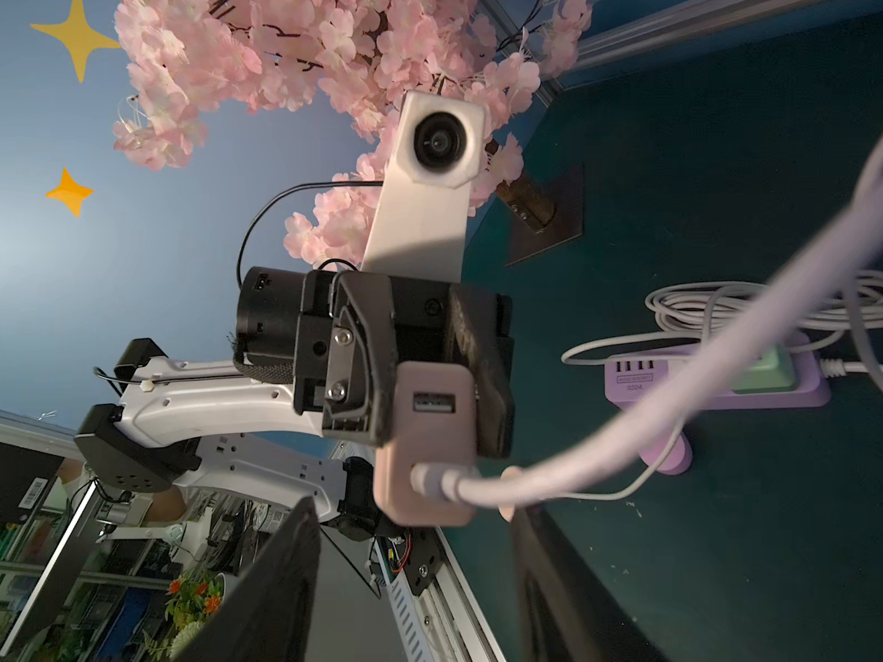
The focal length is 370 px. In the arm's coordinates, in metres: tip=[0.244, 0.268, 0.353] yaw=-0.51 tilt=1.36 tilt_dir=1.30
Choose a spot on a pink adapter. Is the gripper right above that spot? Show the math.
Pink adapter: at (422, 453)
Where the gripper would land: (791, 644)
Error right in the picture ≈ 0.000 m
Error up in the picture ≈ 0.019 m
Picture right, in the arm's axes = (cos(yaw), sin(yaw)) = (cos(-0.51), sin(-0.51)) = (0.873, -0.488)
Picture up, in the arm's axes = (-sin(yaw), cos(yaw)) = (0.488, 0.873)
Move = error right · picture right + error up · picture up = 0.000 · (0.873, -0.488) + 0.019 · (0.488, 0.873) = (0.009, 0.017) m
Goal = tip + move = (0.244, 0.268) + (0.009, 0.017) = (0.253, 0.285) m
Distance to move = √(0.009² + 0.017²) = 0.019 m
Lined up (within 0.02 m)? 0.019 < 0.02, so yes
